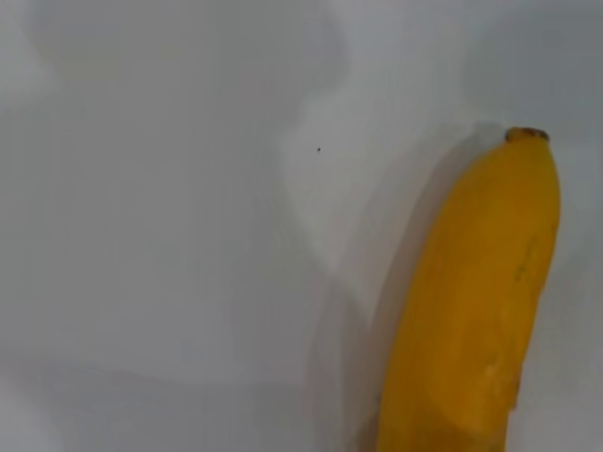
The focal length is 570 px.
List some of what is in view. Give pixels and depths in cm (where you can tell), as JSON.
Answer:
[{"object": "white table", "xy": [170, 235], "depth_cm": 22.1}, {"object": "banana", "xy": [480, 301]}]

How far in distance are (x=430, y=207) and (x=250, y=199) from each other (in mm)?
76

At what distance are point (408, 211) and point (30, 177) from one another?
0.148 meters

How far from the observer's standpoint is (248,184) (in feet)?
0.747

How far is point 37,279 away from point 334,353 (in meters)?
0.117

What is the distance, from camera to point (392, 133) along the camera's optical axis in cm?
24.0

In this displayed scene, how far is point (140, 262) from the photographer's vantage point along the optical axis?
8.62 inches

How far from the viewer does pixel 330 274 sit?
23.3cm

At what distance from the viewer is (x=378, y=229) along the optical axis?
0.238 metres

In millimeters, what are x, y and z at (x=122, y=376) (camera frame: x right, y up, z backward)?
(-65, -56, -217)

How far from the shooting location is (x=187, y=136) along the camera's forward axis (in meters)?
0.224

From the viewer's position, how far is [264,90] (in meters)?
0.230

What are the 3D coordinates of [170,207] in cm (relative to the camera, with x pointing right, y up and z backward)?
(-4.8, 0.8, -22.2)

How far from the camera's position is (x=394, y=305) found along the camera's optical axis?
0.238 meters
